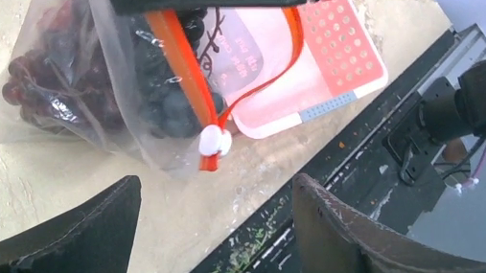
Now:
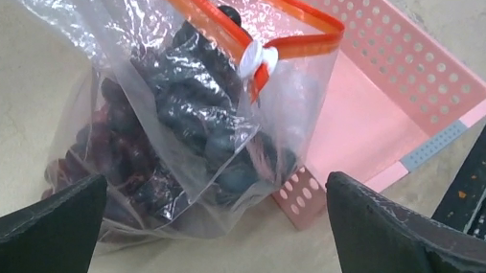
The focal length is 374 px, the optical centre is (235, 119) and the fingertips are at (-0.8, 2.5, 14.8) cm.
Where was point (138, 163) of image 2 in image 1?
[96, 77]
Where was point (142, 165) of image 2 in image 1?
[99, 80]
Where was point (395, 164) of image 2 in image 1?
[295, 113]
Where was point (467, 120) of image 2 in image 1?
[360, 92]
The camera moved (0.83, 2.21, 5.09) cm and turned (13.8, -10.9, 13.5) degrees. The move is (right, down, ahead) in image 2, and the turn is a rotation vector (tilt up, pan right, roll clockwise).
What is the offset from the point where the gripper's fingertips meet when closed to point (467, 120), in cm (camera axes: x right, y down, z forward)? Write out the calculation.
In image 1: (360, 92)
Lens distortion: small
With the camera's turn undone = (360, 92) rotated by (-13.8, 10.9, -13.5) degrees = (446, 144)
Disparity in y = 144 - 120 = 24 px
Pixels from centre = 144 - 119 = 25 px
Depth = (focal length * move down - pixels from centre * move ahead) / disparity = (374 * 2.21 - 25 * 5.09) / 24 = (826.54 - 127.25) / 24 = 699.29 / 24 = 29.1 cm
Right of the camera ≈ 18.2 cm
Down from the camera ≈ 0.1 cm
Offset = (right, down, depth) - fingertips = (18.2, 0.1, 29.1) - (-0.8, 2.5, 14.8) = (19.0, -2.4, 14.3) cm
Would the fingertips close on that exact spot? no
